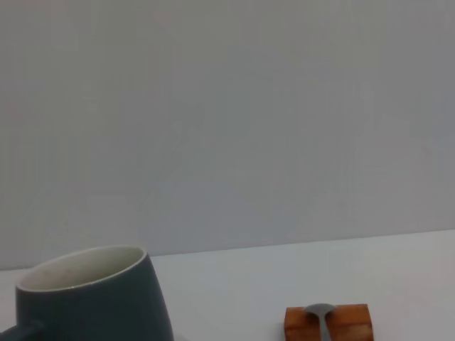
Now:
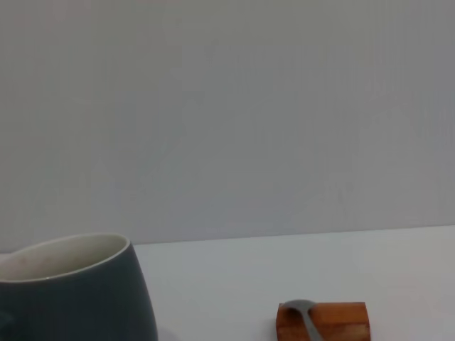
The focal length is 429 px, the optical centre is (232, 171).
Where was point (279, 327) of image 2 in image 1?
[286, 330]
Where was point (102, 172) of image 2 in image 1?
[111, 187]
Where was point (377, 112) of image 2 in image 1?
[373, 123]
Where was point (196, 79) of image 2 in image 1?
[200, 96]
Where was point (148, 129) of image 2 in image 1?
[155, 145]
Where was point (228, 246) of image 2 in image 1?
[234, 255]
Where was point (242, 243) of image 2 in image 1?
[247, 252]
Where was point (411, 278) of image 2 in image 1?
[411, 281]
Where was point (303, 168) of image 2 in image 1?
[305, 177]
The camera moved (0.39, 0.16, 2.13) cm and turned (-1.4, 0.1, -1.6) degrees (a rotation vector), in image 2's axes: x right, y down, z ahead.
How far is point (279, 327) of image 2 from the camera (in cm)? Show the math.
Same point in image 1: (286, 330)
Lens distortion: small
Without the rotation = (286, 330) rotated by (1.4, -0.1, 1.6) degrees = (280, 320)
Parallax in y = 320 - 327 = -7 px, too small to triangulate
Depth ≈ 29.9 cm
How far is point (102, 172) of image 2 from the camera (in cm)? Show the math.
Same point in image 1: (111, 187)
Lens distortion: small
Without the rotation = (111, 187) rotated by (1.4, -0.1, 1.6) degrees = (110, 173)
Parallax in x = 110 - 102 = 8 px, too small to triangulate
Depth ≈ 53.9 cm
